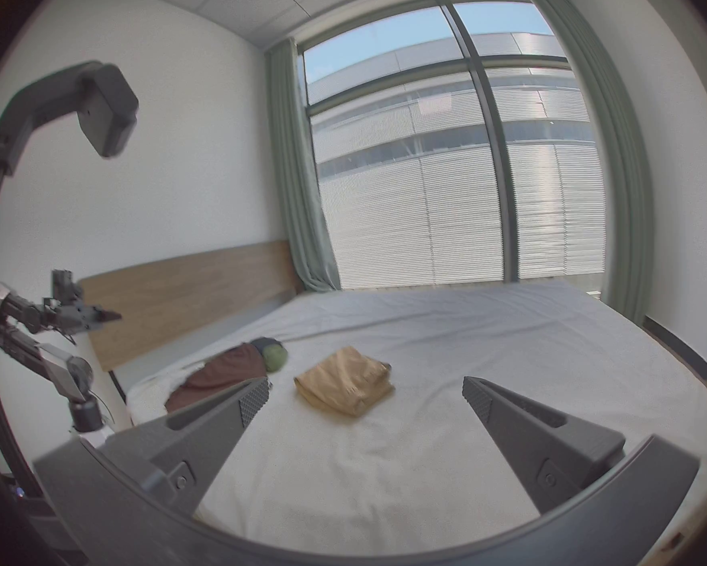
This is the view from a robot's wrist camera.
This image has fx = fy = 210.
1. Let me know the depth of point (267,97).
About 1.45 metres from the camera.
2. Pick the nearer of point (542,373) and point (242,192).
It's point (542,373).
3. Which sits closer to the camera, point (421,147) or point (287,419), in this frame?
Point (287,419).
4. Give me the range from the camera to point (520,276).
Roughly 1.15 metres from the viewpoint.
